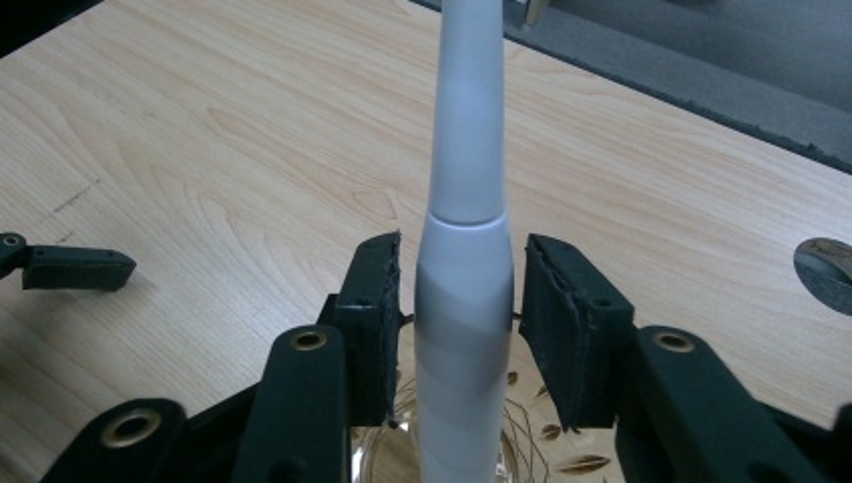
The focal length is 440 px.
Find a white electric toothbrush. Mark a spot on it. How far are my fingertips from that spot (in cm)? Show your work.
Where the fingertips would meet: at (459, 266), depth ≈ 11.2 cm
White electric toothbrush: at (465, 276), depth ≈ 8.5 cm
Ahead = object depth − fingertip depth = 8.5 − 11.2 = -2.7 cm
Right of the fingertips ≈ -0.1 cm
Down from the fingertips ≈ 0.0 cm
Straight-line distance = √(ahead² + right² + down²) = √((-2.7)² + (-0.1)² + 0.0²) = 2.7 cm
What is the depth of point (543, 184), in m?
0.271
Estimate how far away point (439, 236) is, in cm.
8.5
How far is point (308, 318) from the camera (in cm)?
22.2
